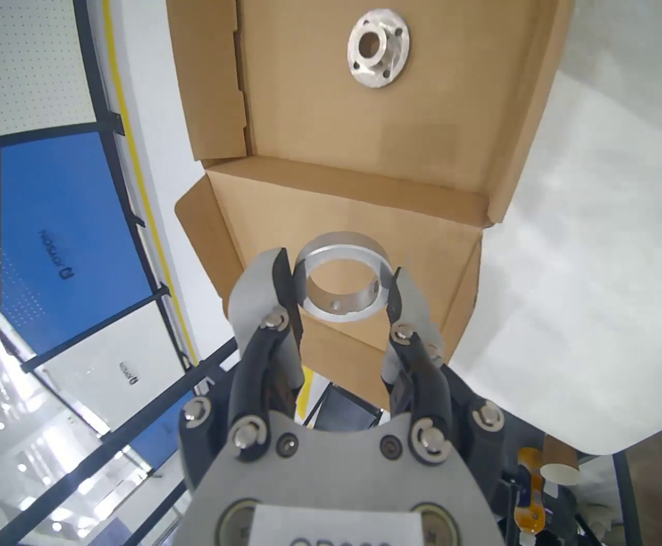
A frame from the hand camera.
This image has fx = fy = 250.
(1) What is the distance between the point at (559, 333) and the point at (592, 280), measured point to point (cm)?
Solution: 6.5 cm
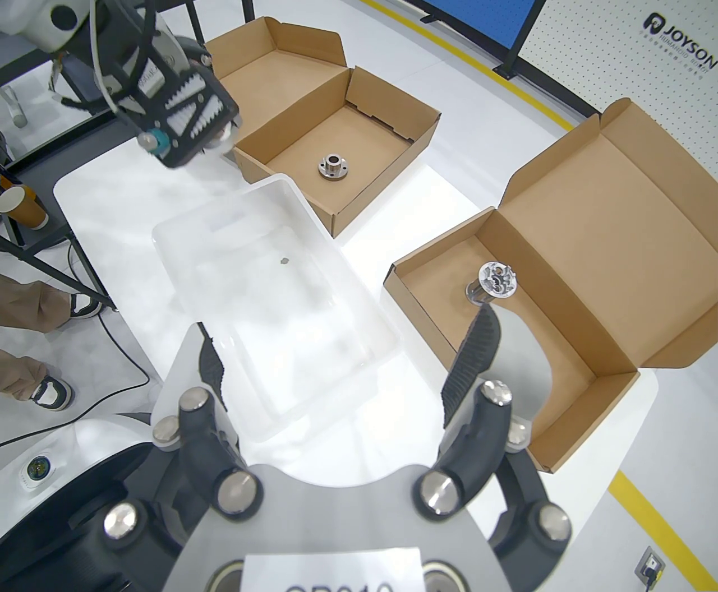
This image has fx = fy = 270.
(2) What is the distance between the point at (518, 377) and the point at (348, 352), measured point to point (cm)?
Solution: 32.6 cm
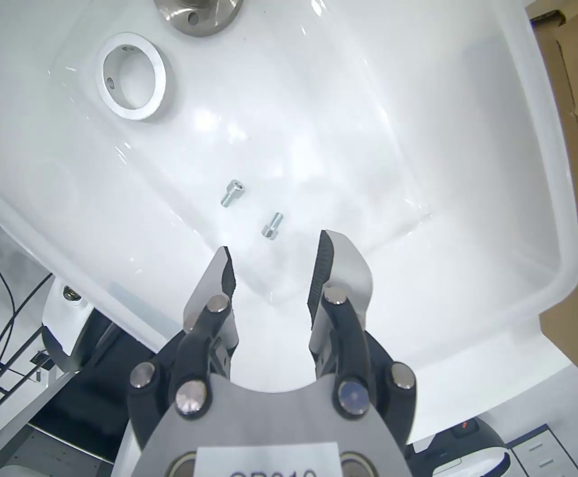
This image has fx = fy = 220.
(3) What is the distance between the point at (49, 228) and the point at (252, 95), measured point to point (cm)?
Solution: 24.3 cm
